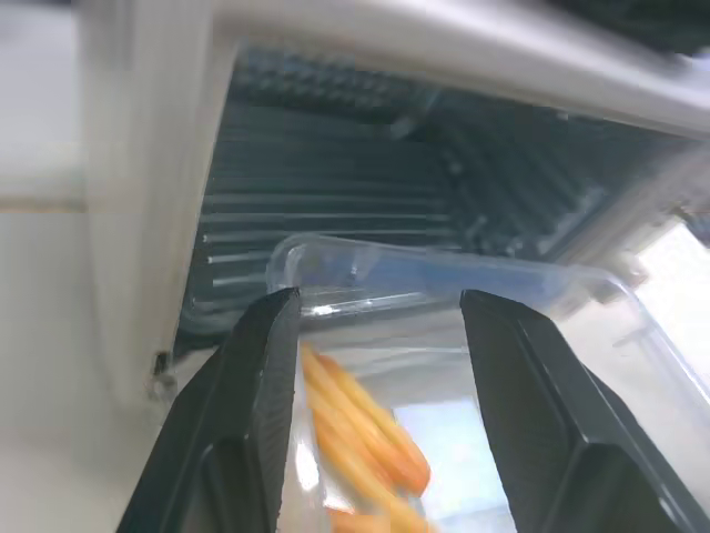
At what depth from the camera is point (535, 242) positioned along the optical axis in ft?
1.005

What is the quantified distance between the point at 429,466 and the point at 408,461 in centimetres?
1.5

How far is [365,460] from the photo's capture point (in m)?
0.201

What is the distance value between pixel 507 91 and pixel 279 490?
0.121 m

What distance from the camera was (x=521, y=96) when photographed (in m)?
0.133

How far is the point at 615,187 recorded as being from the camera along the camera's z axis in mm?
259

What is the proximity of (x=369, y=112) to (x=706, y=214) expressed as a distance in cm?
24.1

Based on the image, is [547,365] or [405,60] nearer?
[547,365]

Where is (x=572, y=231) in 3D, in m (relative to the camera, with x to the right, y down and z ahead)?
(0.142, -0.024, 0.283)

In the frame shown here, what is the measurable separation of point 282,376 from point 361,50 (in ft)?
0.238

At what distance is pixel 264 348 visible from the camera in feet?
0.234

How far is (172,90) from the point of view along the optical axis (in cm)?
9.4

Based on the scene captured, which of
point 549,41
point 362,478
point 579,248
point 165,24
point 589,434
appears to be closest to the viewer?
point 589,434

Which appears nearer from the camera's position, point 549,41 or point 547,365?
point 547,365

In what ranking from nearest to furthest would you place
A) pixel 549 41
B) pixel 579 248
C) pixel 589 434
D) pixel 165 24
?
pixel 589 434, pixel 165 24, pixel 549 41, pixel 579 248

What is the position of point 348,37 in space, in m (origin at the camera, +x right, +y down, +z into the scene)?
(-0.001, -0.050, 0.093)

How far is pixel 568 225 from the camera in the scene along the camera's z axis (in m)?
0.285

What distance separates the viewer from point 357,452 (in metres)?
0.201

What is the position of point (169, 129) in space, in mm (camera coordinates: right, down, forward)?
(-43, -32, 100)

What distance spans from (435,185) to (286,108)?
13.2 centimetres

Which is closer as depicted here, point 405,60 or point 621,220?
point 405,60

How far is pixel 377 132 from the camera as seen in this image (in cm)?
36.7

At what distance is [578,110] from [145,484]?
0.165m
